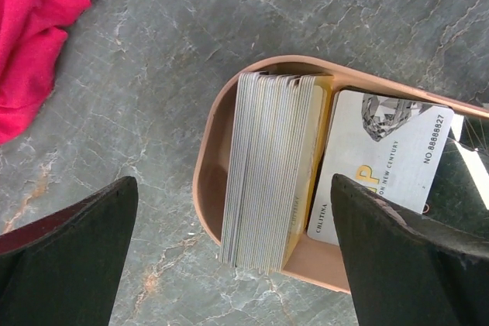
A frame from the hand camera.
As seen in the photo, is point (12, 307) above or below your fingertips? below
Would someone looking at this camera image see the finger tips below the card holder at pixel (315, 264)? no
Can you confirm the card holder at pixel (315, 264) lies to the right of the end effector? yes
